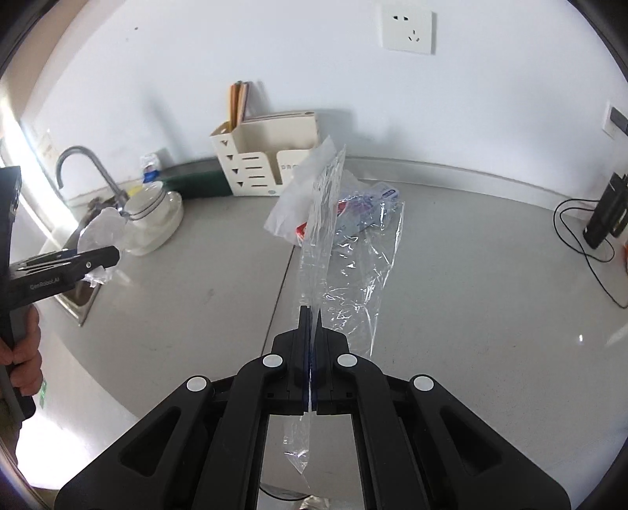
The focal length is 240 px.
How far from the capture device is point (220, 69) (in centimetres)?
36.2

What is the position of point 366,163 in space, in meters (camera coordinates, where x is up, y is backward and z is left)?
(0.203, -0.491, -0.116)

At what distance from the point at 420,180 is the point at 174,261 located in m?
0.561

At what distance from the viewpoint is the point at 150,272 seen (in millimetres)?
440

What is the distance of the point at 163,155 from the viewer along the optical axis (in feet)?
1.881

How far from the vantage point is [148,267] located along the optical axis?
1.476 feet

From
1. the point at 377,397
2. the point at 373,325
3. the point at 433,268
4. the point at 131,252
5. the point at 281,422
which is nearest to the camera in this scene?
the point at 377,397

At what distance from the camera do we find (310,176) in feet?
1.316

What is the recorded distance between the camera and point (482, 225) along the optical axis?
1.315 feet

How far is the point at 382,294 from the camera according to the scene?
34.9 centimetres

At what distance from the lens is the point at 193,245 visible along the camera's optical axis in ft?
1.530

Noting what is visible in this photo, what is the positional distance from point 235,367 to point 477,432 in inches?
12.81

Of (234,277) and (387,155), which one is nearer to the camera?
(234,277)

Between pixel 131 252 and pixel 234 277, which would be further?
pixel 131 252

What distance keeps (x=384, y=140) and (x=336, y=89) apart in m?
0.145

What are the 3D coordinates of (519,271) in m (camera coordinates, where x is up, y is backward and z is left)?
(-0.027, -0.327, -0.382)

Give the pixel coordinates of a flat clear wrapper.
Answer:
[345,251]

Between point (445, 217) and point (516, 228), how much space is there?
0.608 feet
